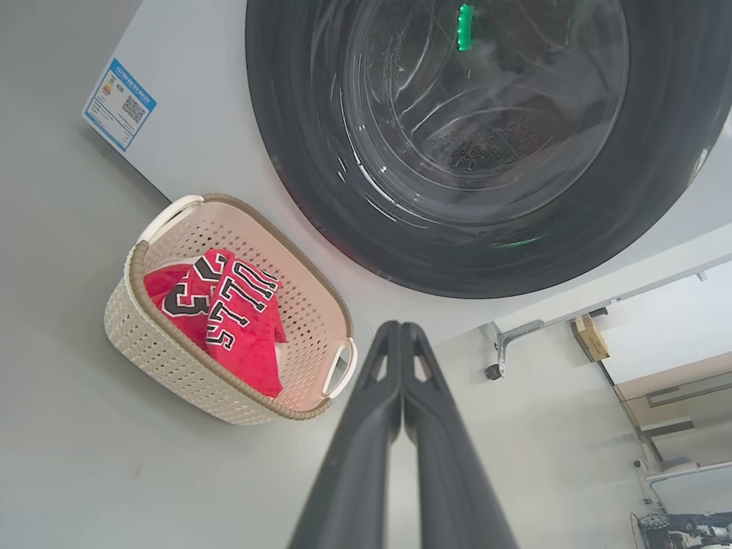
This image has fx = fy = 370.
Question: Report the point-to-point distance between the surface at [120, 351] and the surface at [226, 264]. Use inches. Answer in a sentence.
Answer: From the surface at [120, 351] to the surface at [226, 264] it is 5.9 inches.

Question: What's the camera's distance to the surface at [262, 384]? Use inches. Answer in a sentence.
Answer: From where the picture was taken, the surface at [262, 384] is about 19.9 inches away.

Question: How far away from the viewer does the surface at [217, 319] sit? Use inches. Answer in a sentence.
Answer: The camera sees the surface at [217, 319] at a depth of 17.1 inches.

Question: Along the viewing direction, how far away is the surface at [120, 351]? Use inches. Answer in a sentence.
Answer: The surface at [120, 351] is at a depth of 17.0 inches.

